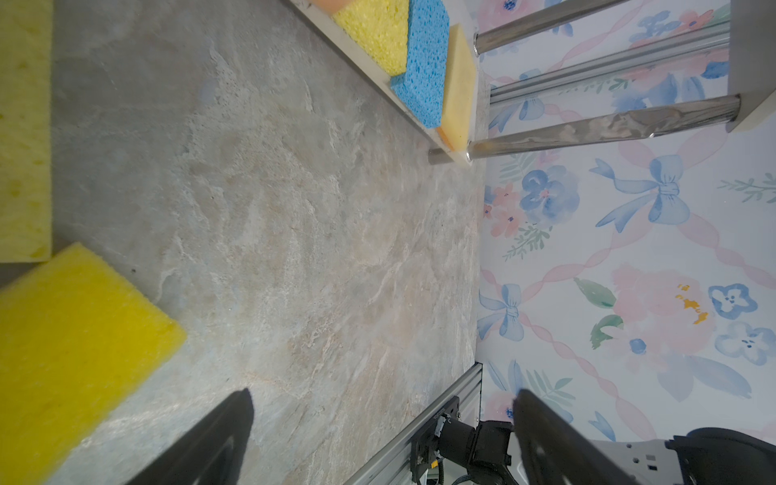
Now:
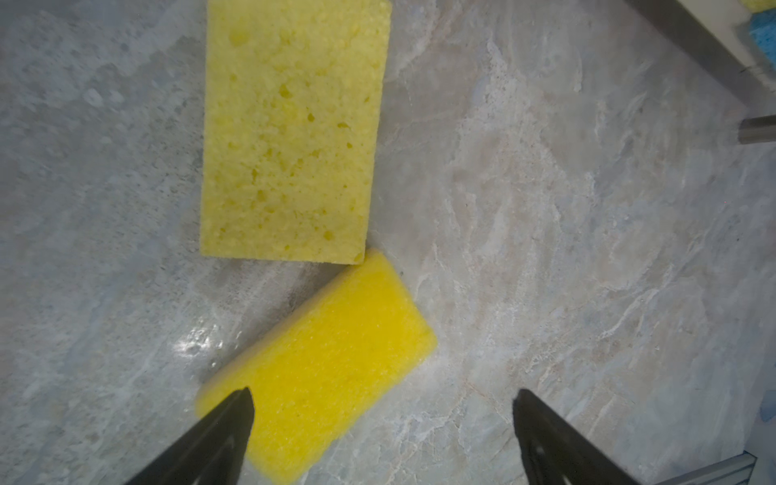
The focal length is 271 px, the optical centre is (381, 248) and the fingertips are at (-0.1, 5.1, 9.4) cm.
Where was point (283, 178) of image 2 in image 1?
out of view
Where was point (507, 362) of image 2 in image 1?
[288, 341]
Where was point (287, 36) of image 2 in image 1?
out of view
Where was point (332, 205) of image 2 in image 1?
out of view
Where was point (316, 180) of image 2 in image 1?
out of view
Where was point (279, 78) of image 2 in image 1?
out of view
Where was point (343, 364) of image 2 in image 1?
[31, 391]
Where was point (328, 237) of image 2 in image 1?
out of view
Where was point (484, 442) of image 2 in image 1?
[277, 425]
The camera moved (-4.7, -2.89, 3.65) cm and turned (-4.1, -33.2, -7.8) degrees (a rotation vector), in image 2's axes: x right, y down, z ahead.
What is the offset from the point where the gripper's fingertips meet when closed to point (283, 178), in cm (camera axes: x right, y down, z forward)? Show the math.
Match in image 1: out of view, so can't triangulate
Depth: about 12.6 cm
Right of the camera: about -4.6 cm
Down from the camera: about -3.1 cm
From the fingertips = (right, down, depth) - fingertips = (-4.6, -3.1, 12.6) - (-0.1, 5.1, 9.4) = (-4.5, -8.2, 3.2) cm
Between the fingers? no
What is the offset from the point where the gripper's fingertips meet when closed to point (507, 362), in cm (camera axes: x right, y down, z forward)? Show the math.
Match in image 1: (288, 341)
Lens distortion: small
Without the rotation = (288, 341) rotated by (4.1, 33.2, 7.8) degrees = (440, 315)
Parallax in x = 440 - 507 = -67 px
Pixels from centre = 440 - 381 = 59 px
Depth = (focal length * move right - pixels from centre * move ahead) / parallax = (271 * (-4.7) - 59 * 3.65) / (-67) = (-1273.7 - 215.35) / (-67) = -1489.05 / (-67) = 22.2 cm
Right of the camera: about 10.3 cm
Down from the camera: about 8.6 cm
From the fingertips = (right, down, depth) - fingertips = (10.3, 8.6, 22.2) - (-0.1, 5.1, 9.4) = (10.4, 3.5, 12.8) cm
Between the fingers? no
